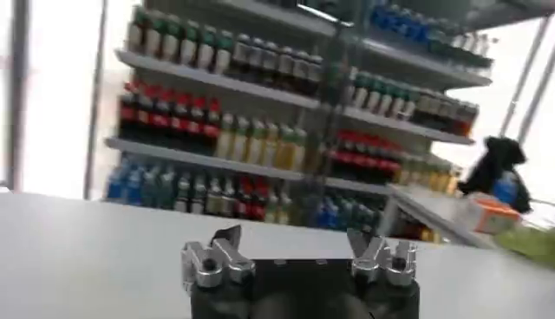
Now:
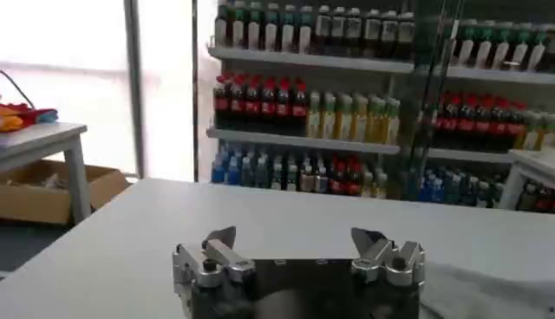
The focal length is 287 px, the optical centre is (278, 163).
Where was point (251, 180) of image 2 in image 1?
[152, 197]
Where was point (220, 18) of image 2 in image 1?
[135, 24]
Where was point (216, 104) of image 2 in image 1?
[120, 112]
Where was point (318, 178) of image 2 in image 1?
[226, 199]
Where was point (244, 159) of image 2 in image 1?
[148, 175]
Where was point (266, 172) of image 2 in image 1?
[171, 189]
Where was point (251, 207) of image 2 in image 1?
[142, 228]
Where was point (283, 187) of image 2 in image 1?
[188, 207]
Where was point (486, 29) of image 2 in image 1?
[376, 81]
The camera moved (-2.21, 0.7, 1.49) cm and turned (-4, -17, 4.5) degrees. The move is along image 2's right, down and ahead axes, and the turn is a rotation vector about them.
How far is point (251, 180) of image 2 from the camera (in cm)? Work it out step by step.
Match in image 1: (152, 197)
Lens distortion: small
Corrected for the turn = (152, 197) rotated by (4, 17, -4.5) degrees = (247, 181)
Disparity in x = 247 - 251 = -4 px, too small to triangulate
Depth ≈ 139.5 cm
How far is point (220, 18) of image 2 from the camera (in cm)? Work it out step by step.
Match in image 1: (135, 24)
Lens distortion: small
Corrected for the turn = (135, 24) rotated by (4, 17, -4.5) degrees = (217, 22)
Disparity in y = 22 - 18 = 4 px, too small to triangulate
Depth ≈ 123.0 cm
